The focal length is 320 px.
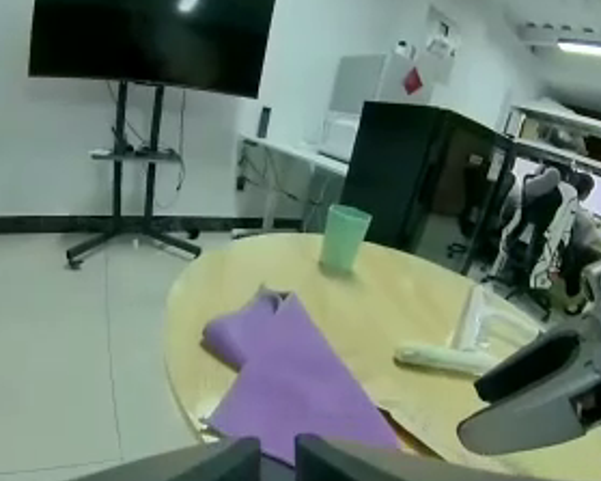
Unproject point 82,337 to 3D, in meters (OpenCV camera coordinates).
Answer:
(-1.245, 0.548, 1.584)

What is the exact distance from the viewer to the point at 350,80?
10.663 ft

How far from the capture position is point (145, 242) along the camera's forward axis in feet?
9.116

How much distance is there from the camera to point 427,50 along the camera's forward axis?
3.779 metres

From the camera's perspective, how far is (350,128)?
2.281 meters

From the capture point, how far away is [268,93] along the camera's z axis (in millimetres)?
3176

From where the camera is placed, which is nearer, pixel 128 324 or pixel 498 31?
pixel 128 324

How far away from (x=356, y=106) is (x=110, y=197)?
2.555 meters

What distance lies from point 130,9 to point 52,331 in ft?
6.904

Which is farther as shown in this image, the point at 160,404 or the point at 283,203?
the point at 283,203

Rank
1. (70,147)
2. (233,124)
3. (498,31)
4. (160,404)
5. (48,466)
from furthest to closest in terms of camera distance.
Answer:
(498,31)
(233,124)
(70,147)
(160,404)
(48,466)

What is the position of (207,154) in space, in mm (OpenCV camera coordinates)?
(-902, -856, 3068)

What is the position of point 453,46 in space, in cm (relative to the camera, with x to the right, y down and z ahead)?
(212.8, -269.5, 396.2)

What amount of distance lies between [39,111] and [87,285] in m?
1.576

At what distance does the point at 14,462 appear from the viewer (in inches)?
33.60

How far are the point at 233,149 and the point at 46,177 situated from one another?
1.791 metres

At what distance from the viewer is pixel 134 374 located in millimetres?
1478

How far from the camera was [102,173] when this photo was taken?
2634mm

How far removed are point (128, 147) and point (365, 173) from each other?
1.761 meters

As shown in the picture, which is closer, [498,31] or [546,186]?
[546,186]

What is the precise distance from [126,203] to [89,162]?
508mm

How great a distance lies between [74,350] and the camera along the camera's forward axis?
4.853ft

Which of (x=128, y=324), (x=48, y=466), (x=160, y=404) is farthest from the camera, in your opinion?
(x=128, y=324)
